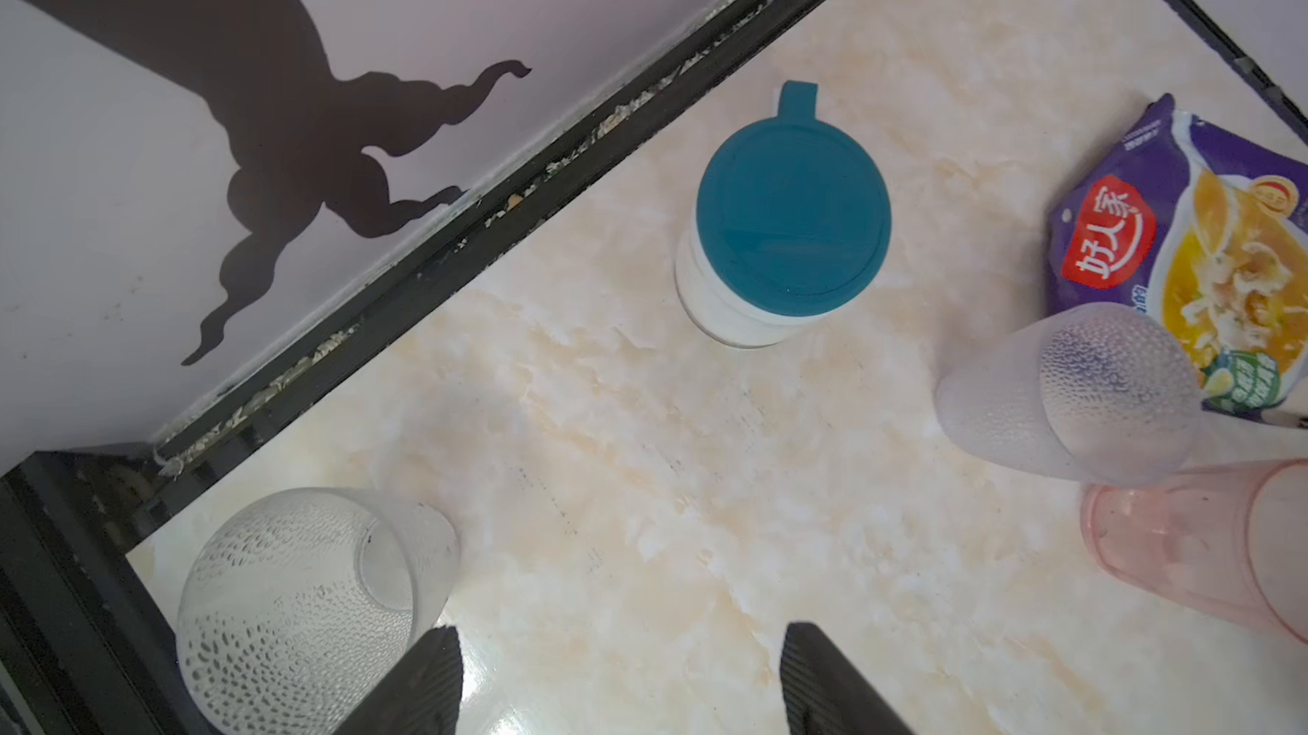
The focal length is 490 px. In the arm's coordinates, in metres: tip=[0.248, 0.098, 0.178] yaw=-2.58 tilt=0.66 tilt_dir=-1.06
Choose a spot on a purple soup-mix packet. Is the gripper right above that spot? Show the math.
Purple soup-mix packet: pixel (1179, 233)
Where the gripper would land: (601, 544)
Offset right in the image ~ 0.347 m
Offset up in the image ~ 0.165 m
Image right, in the arm's axes = (cos(yaw), sin(yaw)) = (cos(-2.58), sin(-2.58)) = (-0.846, -0.533)
Image up, in the arm's axes = (-sin(yaw), cos(yaw)) = (0.533, -0.846)
Move = offset right * image right + offset up * image up = 0.347 * (-0.846, -0.533) + 0.165 * (0.533, -0.846) = (-0.206, -0.325) m
New position = tip + move = (0.248, 0.098) + (-0.206, -0.325) = (0.042, -0.227) m
Distance to move = sqrt((-0.206)**2 + (-0.325)**2) = 0.385 m
Lined up (within 0.02 m)? 0.385 >= 0.02, so no
